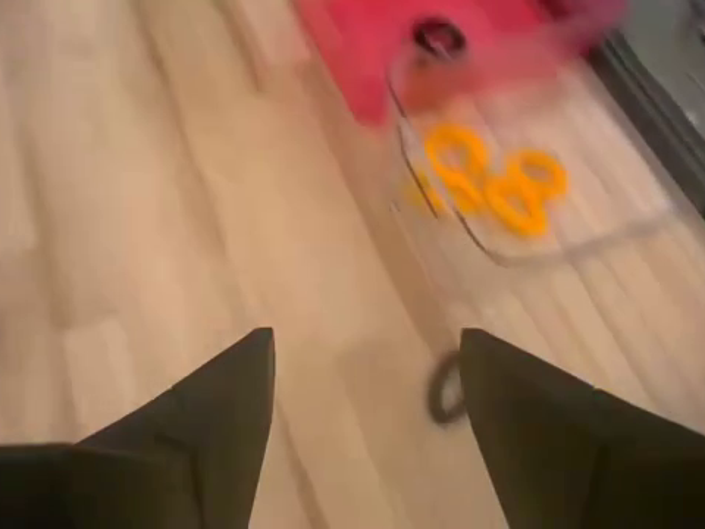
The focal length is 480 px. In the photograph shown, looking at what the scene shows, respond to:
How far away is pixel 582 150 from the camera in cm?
43.5

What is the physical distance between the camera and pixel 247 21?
459 millimetres

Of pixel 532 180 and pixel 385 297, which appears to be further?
pixel 532 180

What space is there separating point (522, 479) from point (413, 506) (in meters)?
0.272

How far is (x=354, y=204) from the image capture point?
0.396 meters

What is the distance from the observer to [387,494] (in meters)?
0.323

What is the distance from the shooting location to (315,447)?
12.93 inches

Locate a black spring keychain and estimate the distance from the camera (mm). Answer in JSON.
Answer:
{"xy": [447, 396], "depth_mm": 346}

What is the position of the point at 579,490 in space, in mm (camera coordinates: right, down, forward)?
(31, 31, 67)

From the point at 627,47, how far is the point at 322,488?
481 millimetres

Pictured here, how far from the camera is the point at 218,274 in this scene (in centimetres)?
36.4

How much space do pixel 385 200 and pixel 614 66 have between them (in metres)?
0.263

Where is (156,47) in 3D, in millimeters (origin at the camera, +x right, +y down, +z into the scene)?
(-186, -205, 439)

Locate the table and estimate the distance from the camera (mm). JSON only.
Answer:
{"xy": [81, 221], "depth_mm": 370}

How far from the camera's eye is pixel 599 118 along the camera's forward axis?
1.477ft

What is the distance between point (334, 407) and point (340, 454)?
0.032 meters

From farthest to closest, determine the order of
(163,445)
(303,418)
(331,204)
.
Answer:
1. (331,204)
2. (303,418)
3. (163,445)

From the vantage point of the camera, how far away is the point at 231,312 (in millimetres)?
354

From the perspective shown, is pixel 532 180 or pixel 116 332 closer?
pixel 116 332
